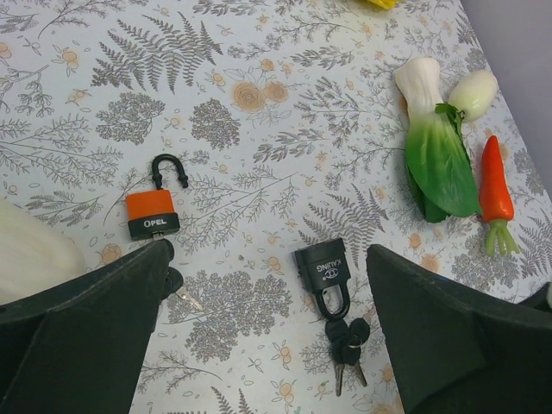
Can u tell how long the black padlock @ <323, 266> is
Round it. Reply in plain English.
The real-world length of the black padlock @ <323, 266> comes to approximately 9 cm.
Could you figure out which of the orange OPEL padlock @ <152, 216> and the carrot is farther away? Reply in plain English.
In terms of distance to the camera, between the orange OPEL padlock @ <152, 216> and the carrot the larger belongs to the carrot.
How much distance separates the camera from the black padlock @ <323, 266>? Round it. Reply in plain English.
The camera's distance to the black padlock @ <323, 266> comes out to 37 cm.
